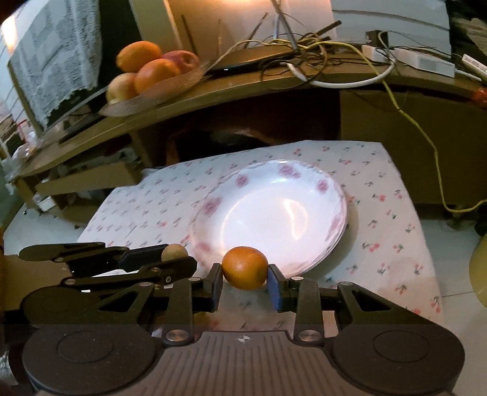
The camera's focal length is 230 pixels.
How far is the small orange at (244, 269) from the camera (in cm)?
14.4
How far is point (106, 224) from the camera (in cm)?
37.3
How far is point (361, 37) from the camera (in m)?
0.40
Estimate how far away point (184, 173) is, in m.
0.41
